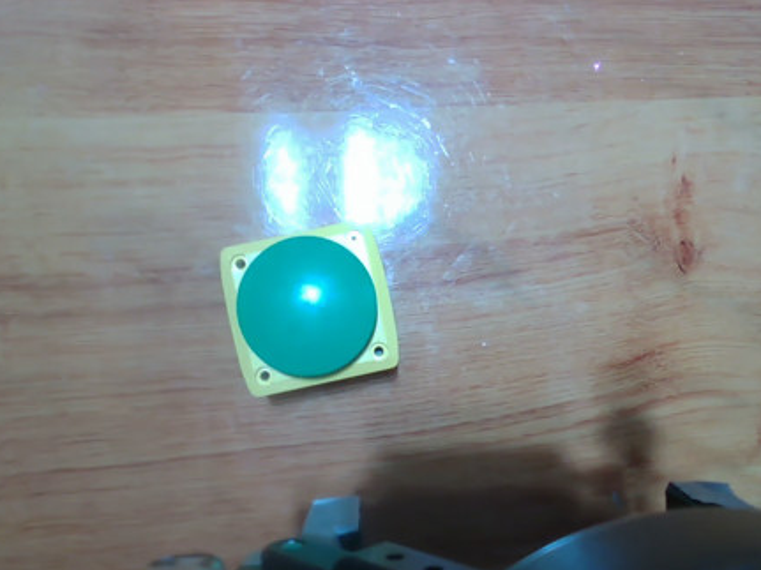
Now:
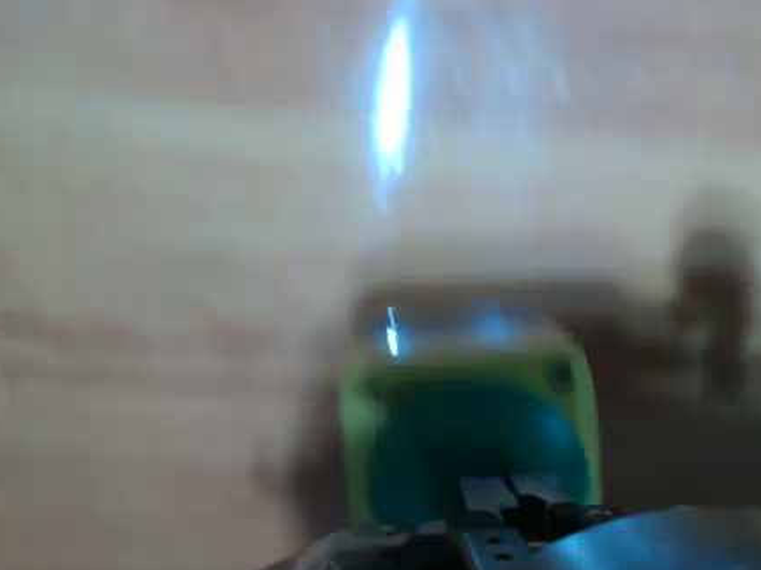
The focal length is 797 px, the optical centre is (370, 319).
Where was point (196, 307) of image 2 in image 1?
[133, 261]
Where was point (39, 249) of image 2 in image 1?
[20, 231]
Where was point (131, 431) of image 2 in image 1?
[92, 356]
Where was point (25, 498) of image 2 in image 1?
[17, 415]
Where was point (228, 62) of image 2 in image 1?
[143, 92]
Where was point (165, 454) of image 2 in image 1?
[118, 370]
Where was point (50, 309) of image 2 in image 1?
[29, 273]
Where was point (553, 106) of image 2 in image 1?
[361, 101]
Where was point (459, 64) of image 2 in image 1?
[296, 80]
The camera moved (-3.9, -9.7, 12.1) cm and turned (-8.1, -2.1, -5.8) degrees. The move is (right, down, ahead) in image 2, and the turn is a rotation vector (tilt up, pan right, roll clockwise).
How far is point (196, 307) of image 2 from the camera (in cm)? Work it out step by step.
Match in image 1: (133, 261)
Lens distortion: small
Corrected for the turn = (133, 261) rotated by (8.1, 2.1, 5.8) degrees = (172, 124)
Shift in y = 124 − 307 = -183 px
Pixels from centre = 124 − 319 = -195 px
Depth = (focal length × move down − pixels from centre × move ahead) / shift = (797 × (-9.7) − (-195) × 12.1) / (-183) = (-7730.9 − (-2359.5)) / (-183) = -5371.4 / (-183) = 29.4 cm
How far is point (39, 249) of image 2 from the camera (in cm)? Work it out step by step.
Match in image 1: (20, 231)
Lens distortion: small
Corrected for the turn = (20, 231) rotated by (8.1, 2.1, 5.8) degrees = (61, 82)
Shift in y = 82 − 249 = -167 px
Pixels from centre = 82 − 319 = -237 px
Depth = (focal length × move down − pixels from centre × move ahead) / shift = (797 × (-9.7) − (-237) × 12.1) / (-167) = (-7730.9 − (-2867.7)) / (-167) = -4863.2 / (-167) = 29.1 cm
